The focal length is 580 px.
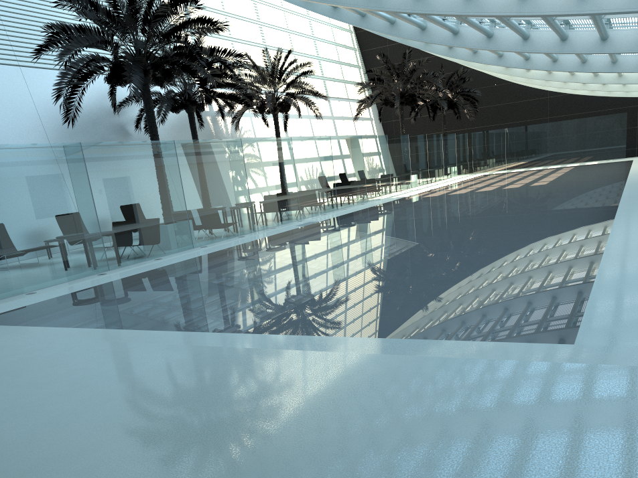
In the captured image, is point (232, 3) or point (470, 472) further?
point (232, 3)

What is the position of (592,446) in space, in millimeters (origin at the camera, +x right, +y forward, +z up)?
(1492, 3013, -1113)

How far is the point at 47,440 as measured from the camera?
3947 mm

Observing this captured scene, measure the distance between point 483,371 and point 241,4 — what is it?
31262 millimetres

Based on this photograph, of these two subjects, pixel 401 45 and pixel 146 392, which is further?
pixel 401 45

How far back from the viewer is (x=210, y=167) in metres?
16.2

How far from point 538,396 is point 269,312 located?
414 cm

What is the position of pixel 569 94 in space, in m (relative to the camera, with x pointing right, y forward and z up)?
(15.82, 38.98, 8.92)

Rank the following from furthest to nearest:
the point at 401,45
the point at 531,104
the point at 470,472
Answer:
the point at 401,45
the point at 531,104
the point at 470,472

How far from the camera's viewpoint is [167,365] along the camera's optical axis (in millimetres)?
5418

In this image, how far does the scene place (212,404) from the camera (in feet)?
14.0

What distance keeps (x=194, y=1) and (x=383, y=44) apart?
31.5 m

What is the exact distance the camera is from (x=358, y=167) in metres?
24.5

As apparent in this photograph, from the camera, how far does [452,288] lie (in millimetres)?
7458

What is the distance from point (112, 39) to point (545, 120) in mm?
31642

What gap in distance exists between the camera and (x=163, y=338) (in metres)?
6.56

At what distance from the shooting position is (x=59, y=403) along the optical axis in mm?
4705

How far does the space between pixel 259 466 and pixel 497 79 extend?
41240mm

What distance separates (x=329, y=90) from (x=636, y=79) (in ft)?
59.8

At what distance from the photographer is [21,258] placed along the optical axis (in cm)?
1103

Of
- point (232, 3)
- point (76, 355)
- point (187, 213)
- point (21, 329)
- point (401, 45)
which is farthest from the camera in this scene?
point (401, 45)

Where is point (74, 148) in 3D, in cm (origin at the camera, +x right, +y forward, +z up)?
(-491, 1237, 176)

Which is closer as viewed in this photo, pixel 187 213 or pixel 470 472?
pixel 470 472
